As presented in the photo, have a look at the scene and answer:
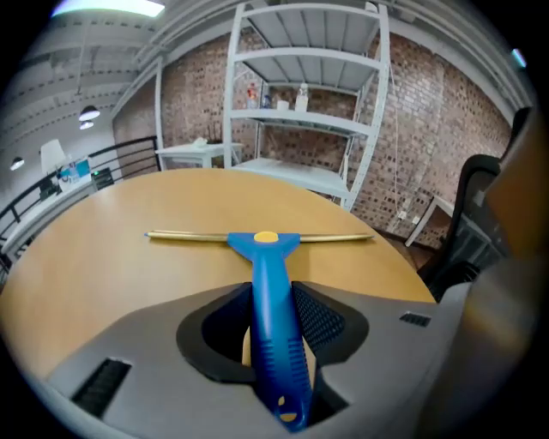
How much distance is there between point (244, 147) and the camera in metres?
1.582

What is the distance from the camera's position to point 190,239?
6.43 inches

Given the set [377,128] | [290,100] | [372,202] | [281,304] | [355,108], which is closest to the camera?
[281,304]

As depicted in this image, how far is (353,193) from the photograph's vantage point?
2.530ft

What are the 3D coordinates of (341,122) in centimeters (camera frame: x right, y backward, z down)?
(38.1, -58.8, -54.8)

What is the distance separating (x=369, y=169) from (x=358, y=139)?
33.2 centimetres

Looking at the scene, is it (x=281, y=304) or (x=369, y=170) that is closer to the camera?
(x=281, y=304)

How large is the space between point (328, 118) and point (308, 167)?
0.699 meters

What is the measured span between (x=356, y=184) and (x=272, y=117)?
2.269ft

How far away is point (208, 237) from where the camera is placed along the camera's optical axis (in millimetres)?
167

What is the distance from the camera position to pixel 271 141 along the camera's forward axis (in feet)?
4.630

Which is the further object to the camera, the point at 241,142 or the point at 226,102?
the point at 241,142

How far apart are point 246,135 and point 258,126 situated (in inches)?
9.95

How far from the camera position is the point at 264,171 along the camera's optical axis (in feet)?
3.288

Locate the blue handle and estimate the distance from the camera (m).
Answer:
[272, 309], 0.093 m

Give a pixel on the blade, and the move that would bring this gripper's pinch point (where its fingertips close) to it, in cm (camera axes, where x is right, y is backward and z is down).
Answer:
[189, 237], offset (-12.9, -5.3, -2.7)

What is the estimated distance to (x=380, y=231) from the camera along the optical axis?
4.566ft

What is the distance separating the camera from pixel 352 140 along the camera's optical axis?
1.053 meters

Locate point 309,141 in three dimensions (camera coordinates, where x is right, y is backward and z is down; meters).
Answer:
(0.375, -1.265, -0.844)
